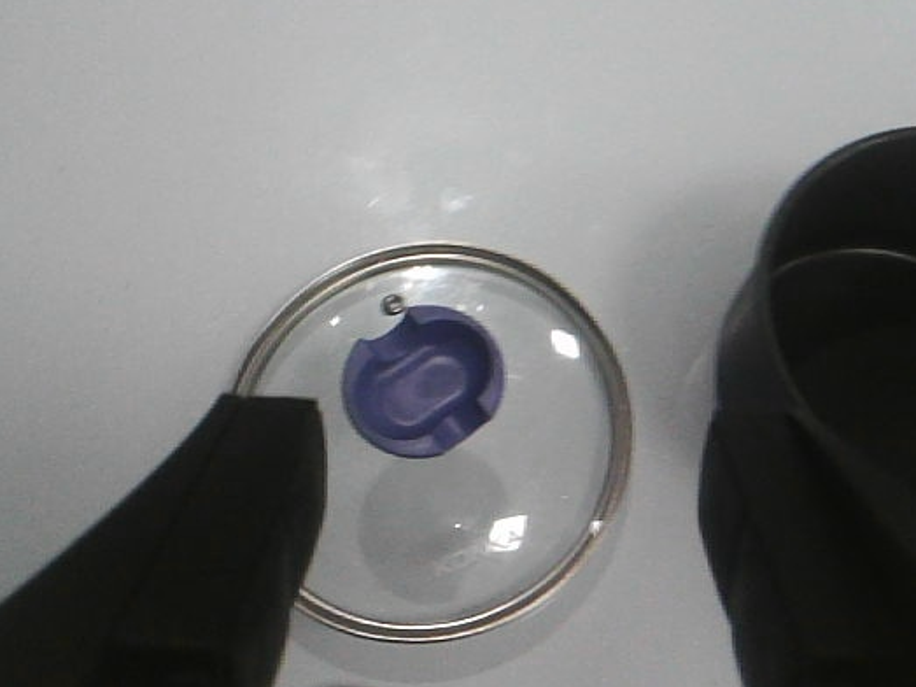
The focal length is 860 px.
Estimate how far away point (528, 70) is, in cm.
47.0
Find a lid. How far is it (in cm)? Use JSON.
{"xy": [470, 388], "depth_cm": 32.7}
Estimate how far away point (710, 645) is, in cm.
33.3
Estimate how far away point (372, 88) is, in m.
0.458
